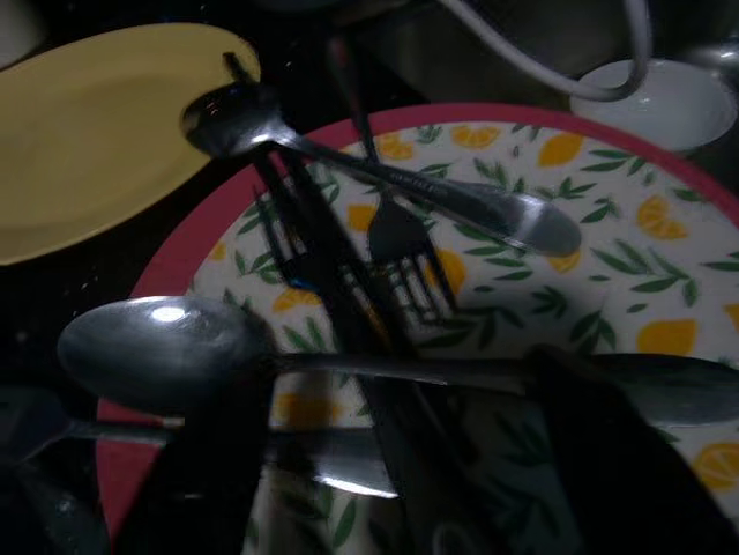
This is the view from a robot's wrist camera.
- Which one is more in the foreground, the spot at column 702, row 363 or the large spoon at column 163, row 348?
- the spot at column 702, row 363
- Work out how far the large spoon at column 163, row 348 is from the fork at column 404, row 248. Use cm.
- roughly 8.8 cm
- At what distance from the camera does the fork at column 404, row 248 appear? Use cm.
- roughly 17.2 cm
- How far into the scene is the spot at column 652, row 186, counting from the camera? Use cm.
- roughly 16.2 cm
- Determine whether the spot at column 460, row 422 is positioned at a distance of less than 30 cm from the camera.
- yes
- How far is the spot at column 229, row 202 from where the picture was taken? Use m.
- roughly 0.194 m
